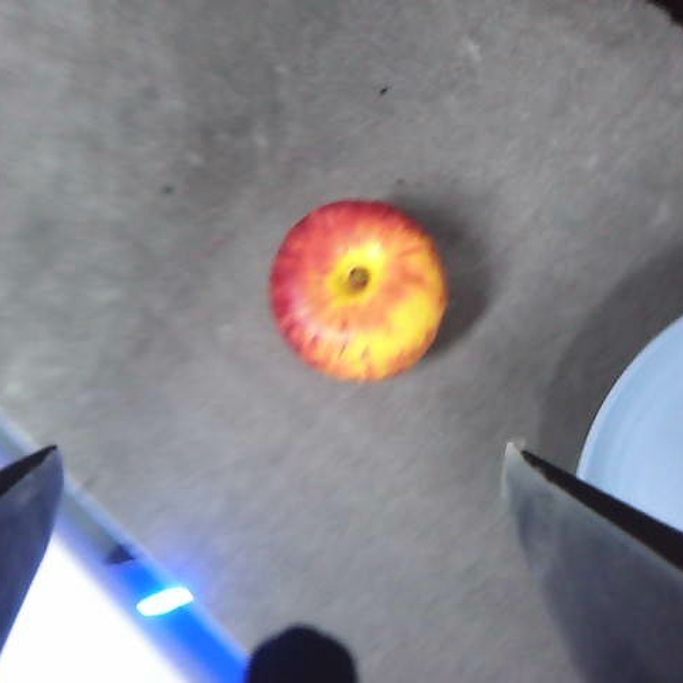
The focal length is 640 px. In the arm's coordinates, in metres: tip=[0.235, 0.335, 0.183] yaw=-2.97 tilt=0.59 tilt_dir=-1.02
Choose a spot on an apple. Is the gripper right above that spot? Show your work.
Apple: pixel (357, 290)
Where the gripper would land: (374, 456)
Gap right in the image: about 0.002 m
Gap up in the image: about 0.063 m
Image right, in the arm's axes = (cos(yaw), sin(yaw)) = (cos(-2.97), sin(-2.97)) = (-0.985, -0.171)
Image up, in the arm's axes = (-sin(yaw), cos(yaw)) = (0.171, -0.985)
Move = gap right * image right + gap up * image up = 0.002 * (-0.985, -0.171) + 0.063 * (0.171, -0.985) = (0.009, -0.062) m
Target = tip + move = (0.235, 0.335) + (0.009, -0.062) = (0.244, 0.273) m
Length of the move = sqrt(0.009^2 + (-0.062)^2) = 0.063 m
Lined up (within 0.02 m)? 0.063 >= 0.02, so no
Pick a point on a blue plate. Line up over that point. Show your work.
Blue plate: pixel (679, 427)
Where the gripper would land: (374, 456)
Gap right in the image: about 0.123 m
Gap up in the image: about 0.014 m
Image right, in the arm's axes = (cos(yaw), sin(yaw)) = (cos(-2.97), sin(-2.97)) = (-0.985, -0.171)
Image up, in the arm's axes = (-sin(yaw), cos(yaw)) = (0.171, -0.985)
Move = gap right * image right + gap up * image up = 0.123 * (-0.985, -0.171) + 0.014 * (0.171, -0.985) = (-0.119, -0.035) m
Target = tip + move = (0.235, 0.335) + (-0.119, -0.035) = (0.116, 0.300) m
Length of the move = sqrt((-0.119)^2 + (-0.035)^2) = 0.124 m
Lined up already (within 0.02 m)? 0.124 >= 0.02, so no
